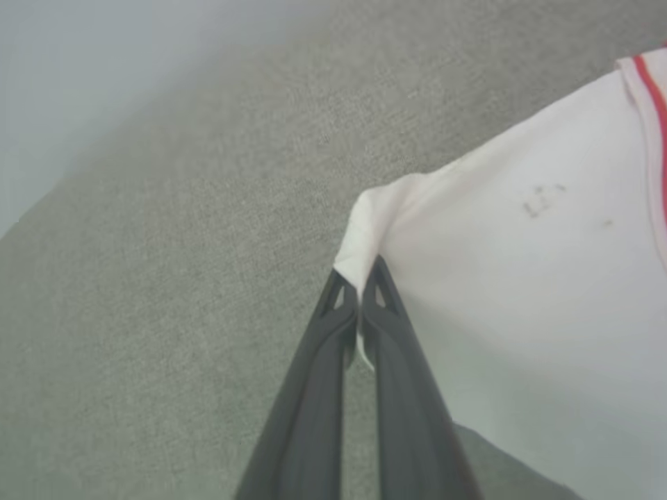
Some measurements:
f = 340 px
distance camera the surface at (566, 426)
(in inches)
4.6 inches.
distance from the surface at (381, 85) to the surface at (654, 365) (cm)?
17.1 centimetres.
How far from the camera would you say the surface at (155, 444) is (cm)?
17.2 centimetres.
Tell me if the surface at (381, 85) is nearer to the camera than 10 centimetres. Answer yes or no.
No.
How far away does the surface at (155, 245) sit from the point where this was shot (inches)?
8.0 inches.
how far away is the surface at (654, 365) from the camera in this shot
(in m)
0.108 metres.
